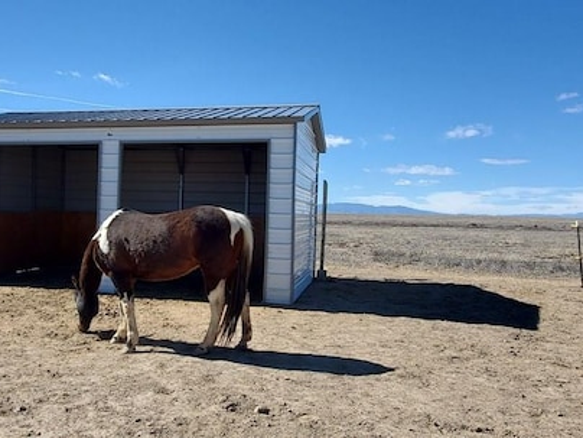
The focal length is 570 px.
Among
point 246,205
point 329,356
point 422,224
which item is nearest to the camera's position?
point 329,356

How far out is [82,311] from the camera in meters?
6.59

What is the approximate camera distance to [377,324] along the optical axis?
821 centimetres

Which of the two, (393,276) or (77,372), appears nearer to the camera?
(77,372)

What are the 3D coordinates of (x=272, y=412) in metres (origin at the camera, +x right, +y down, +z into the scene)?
(-0.15, 1.46, 4.30)

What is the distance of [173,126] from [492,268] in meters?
11.5

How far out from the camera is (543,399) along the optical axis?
16.7ft

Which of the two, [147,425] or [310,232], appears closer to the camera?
[147,425]

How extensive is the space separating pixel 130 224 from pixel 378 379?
127 inches

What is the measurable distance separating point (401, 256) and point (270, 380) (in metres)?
16.2

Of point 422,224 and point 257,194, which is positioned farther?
point 422,224

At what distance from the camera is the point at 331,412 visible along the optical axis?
438cm

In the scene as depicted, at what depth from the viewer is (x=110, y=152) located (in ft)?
32.6

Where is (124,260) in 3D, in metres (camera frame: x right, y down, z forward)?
(-1.90, 0.48, 6.31)

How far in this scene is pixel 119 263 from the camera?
633cm

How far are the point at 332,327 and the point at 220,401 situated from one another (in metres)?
3.53

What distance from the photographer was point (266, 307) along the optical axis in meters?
9.17

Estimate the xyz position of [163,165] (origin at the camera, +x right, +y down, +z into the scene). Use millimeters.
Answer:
(-3031, -1268, 13251)

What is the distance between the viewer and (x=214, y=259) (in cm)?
612

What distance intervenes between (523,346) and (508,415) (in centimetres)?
283

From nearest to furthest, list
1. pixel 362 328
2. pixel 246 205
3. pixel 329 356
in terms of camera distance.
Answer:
pixel 329 356 → pixel 362 328 → pixel 246 205

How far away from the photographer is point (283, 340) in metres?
6.91

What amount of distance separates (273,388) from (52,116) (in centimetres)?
985
